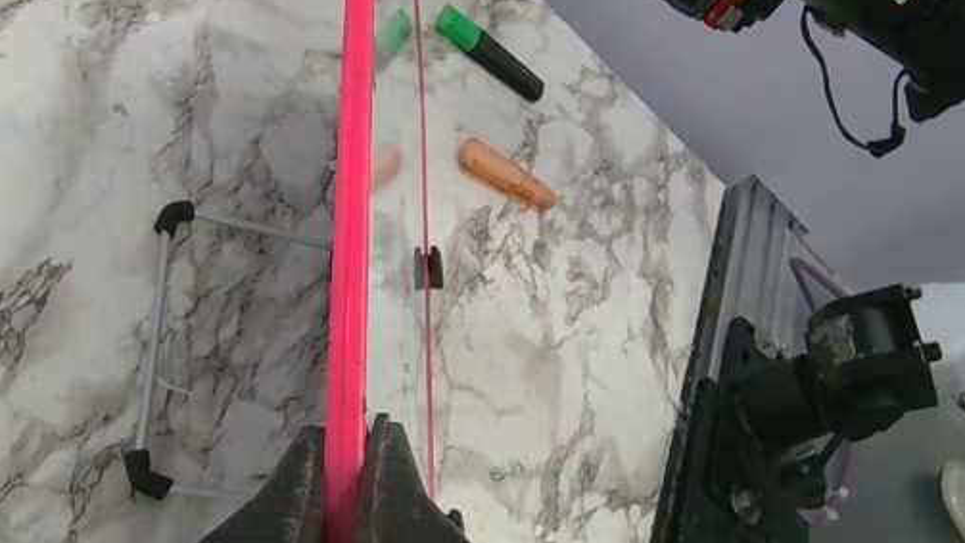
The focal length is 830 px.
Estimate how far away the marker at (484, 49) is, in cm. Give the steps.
Physical size: about 10.3 cm
Edge pixels: (439, 15), (539, 92)
Size in the image = sqrt((539 - 439)^2 + (92 - 15)^2) = 126 px
Depth = focal length * physical size / size in the image = 830 * 10.3 / 126 = 67.8 cm
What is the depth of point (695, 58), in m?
0.786
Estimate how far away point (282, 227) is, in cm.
47.3
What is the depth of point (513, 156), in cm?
63.7
